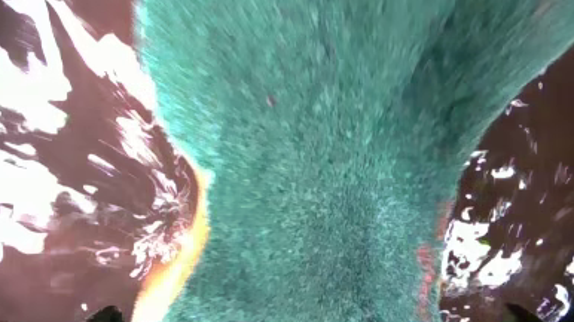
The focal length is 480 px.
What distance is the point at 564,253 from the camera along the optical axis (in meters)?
0.125

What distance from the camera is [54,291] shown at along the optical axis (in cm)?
13.7

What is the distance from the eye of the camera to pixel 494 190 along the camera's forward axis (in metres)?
0.117

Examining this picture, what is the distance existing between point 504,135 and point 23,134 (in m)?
0.111

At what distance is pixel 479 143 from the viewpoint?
111mm

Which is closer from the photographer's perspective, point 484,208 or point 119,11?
point 119,11

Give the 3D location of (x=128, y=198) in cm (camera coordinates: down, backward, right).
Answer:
(0.9, -12.1, -3.9)

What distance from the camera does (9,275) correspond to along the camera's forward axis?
135 mm

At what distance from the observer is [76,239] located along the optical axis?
0.421ft

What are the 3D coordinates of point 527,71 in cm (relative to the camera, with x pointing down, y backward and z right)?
(-1.9, -10.2, 5.2)

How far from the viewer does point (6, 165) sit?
0.388 ft

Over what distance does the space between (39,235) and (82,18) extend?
0.198ft

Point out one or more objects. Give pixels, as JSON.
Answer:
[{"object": "teal-green sponge", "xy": [342, 147]}]

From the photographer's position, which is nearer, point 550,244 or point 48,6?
point 48,6

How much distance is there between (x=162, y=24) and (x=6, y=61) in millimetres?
35

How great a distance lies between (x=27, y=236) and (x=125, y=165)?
0.120ft

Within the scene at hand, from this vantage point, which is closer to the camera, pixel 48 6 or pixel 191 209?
pixel 48 6

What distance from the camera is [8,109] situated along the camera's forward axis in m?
0.111
